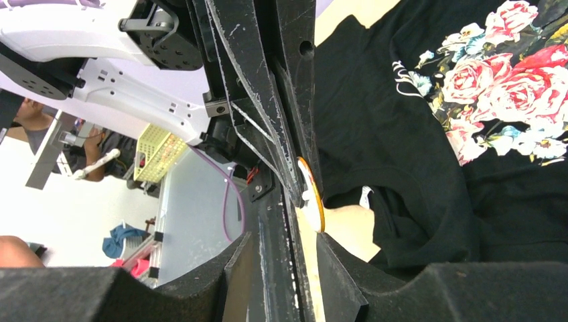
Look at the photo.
Measured at the fingertips, my distance to the black cloth located at x=500, y=206 is 24 cm.
